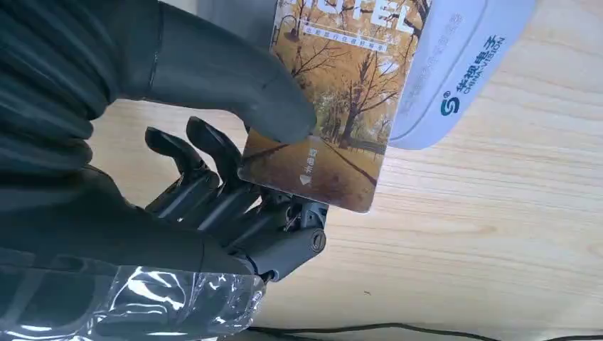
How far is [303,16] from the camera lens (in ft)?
0.35

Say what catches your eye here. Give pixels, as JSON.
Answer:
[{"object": "sensor", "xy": [455, 64]}]
